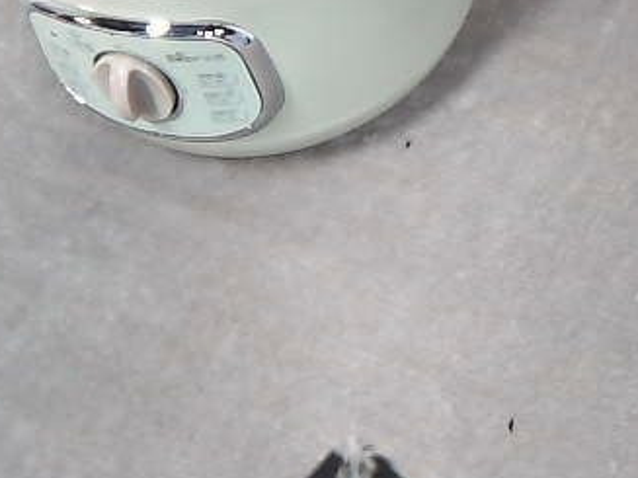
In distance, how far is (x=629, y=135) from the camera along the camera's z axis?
1.467ft

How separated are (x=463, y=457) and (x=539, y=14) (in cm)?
25.7

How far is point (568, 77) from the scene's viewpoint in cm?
47.2

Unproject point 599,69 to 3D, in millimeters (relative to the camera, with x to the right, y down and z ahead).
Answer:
(150, -90, 471)

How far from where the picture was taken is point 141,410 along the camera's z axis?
0.421m

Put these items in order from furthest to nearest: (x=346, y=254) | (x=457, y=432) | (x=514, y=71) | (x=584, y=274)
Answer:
(x=514, y=71) > (x=346, y=254) > (x=584, y=274) > (x=457, y=432)

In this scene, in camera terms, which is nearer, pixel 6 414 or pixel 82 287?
pixel 6 414

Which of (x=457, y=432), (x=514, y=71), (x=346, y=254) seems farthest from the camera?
(x=514, y=71)

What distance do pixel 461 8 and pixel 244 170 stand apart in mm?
141

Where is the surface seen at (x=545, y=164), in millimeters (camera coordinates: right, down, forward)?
(116, -38, 448)

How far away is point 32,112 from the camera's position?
52.6 cm

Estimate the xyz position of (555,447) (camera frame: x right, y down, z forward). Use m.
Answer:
(0.103, 0.091, 0.376)

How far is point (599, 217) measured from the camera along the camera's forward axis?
0.428 meters

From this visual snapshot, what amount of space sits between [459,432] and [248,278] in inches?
5.24

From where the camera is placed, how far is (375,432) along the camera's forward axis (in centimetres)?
39.5

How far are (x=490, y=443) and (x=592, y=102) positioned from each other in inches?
7.59

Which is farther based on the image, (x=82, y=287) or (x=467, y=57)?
(x=467, y=57)

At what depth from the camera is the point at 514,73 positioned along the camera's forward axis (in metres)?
0.480

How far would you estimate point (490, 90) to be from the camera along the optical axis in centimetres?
47.7

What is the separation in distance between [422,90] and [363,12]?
97mm

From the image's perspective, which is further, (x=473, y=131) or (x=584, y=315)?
(x=473, y=131)

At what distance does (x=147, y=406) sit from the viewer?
0.421m

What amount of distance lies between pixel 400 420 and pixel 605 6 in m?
0.261
